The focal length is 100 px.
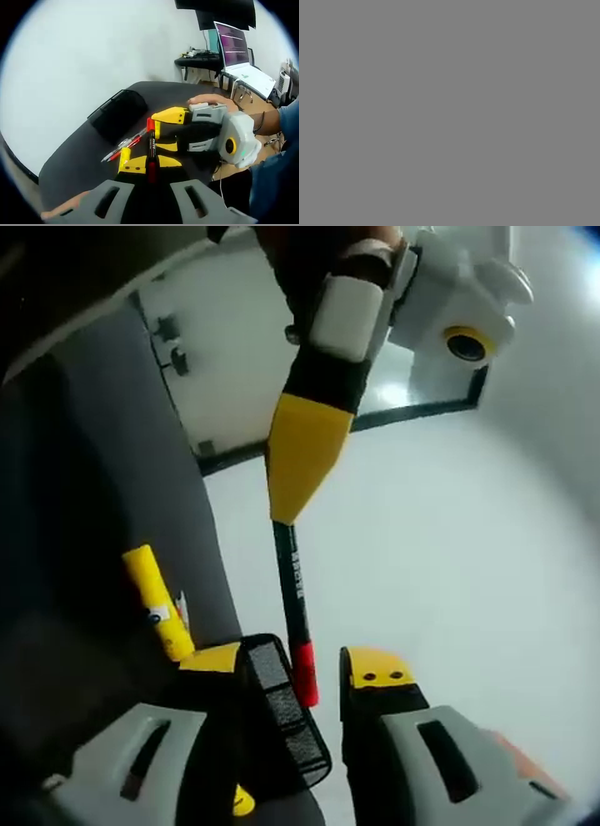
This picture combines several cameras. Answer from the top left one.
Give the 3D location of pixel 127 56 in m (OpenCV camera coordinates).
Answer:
(-0.187, -0.426, 0.661)

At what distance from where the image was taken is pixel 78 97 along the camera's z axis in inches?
19.02

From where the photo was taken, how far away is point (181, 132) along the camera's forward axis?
29.7cm

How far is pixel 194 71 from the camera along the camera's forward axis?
1.613 m

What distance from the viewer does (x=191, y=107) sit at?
5.82 inches

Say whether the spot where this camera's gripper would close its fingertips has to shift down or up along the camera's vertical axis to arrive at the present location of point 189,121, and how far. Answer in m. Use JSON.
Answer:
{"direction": "up", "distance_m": 0.035}

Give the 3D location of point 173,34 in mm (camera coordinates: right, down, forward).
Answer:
(301, -1024, 982)

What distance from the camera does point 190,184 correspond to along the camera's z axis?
5.0 cm

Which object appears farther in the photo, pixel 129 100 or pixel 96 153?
pixel 129 100

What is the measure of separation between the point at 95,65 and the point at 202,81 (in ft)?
7.166

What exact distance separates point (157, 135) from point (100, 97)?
1.662ft

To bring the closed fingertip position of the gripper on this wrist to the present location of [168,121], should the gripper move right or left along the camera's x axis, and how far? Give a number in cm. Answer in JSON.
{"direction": "right", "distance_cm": 3.0}

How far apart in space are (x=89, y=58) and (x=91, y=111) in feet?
1.129

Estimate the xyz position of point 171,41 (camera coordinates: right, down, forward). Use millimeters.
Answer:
(256, -880, 985)

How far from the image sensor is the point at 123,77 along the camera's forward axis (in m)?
0.700

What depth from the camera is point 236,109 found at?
12.4cm

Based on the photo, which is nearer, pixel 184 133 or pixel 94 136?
pixel 184 133

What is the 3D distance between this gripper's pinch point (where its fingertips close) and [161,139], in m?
0.180

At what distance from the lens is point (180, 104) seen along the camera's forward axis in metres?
0.410

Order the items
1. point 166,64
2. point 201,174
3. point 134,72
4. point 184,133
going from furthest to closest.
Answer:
point 166,64
point 134,72
point 184,133
point 201,174

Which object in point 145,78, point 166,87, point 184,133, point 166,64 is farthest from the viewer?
point 166,64

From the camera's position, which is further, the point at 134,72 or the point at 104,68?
the point at 134,72

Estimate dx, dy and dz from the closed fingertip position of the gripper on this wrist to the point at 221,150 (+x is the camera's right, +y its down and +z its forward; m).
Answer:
(0.119, 0.014, 0.000)

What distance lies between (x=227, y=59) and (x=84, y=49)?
787 millimetres

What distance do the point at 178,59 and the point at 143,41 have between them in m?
0.599

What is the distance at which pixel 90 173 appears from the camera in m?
0.243

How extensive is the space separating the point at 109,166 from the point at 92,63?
58.1cm
